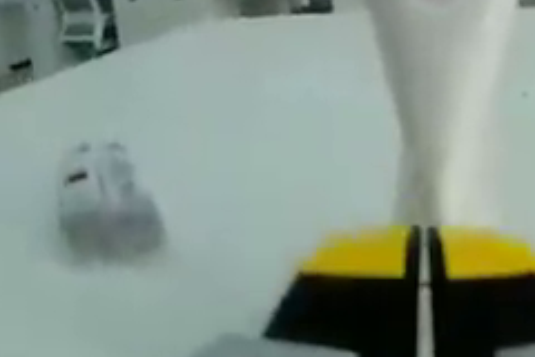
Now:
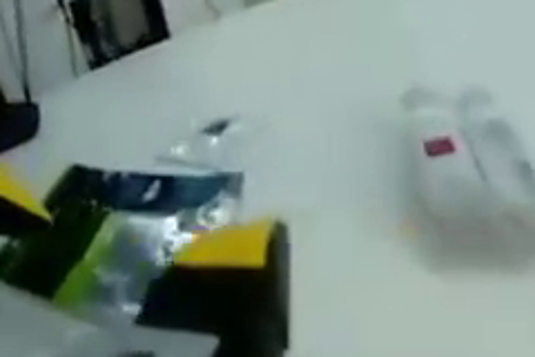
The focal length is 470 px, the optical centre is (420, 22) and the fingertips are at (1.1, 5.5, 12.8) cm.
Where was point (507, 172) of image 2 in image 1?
[118, 190]
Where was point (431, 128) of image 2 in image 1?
[78, 167]
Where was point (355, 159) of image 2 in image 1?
[35, 201]
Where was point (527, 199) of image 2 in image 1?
[127, 206]
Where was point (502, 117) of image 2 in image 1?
[128, 157]
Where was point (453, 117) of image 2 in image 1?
[94, 157]
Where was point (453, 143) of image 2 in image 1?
[87, 174]
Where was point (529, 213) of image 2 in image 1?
[129, 216]
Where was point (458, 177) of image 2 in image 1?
[85, 195]
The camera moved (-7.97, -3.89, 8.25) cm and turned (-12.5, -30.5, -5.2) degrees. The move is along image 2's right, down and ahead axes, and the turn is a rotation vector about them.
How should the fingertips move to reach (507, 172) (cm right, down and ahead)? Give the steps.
In image 1: (118, 190)
Lens distortion: too large to triangulate
Depth by eye ≈ 20.0 cm
Right of the camera ≈ 3.9 cm
Down from the camera ≈ 6.7 cm
Offset = (right, down, depth) - fingertips = (3.9, 6.7, 20.0) - (1.1, 5.5, 12.8) = (2.8, 1.2, 7.2) cm
Between the fingers? no
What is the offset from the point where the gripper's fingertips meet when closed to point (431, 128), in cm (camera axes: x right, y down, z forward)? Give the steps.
In image 1: (78, 167)
Lens distortion: too large to triangulate
Depth by eye ≈ 24.4 cm
Right of the camera = (x - centre x) * depth / focal length = (431 - 420) * 24.4 / 470 = 0.6 cm
Down from the camera = (y - centre y) * depth / focal length = (128 - 22) * 24.4 / 470 = 5.5 cm
Offset = (right, down, depth) - fingertips = (0.6, 5.5, 24.4) - (1.1, 5.5, 12.8) = (-0.5, 0.0, 11.6) cm
Between the fingers? no
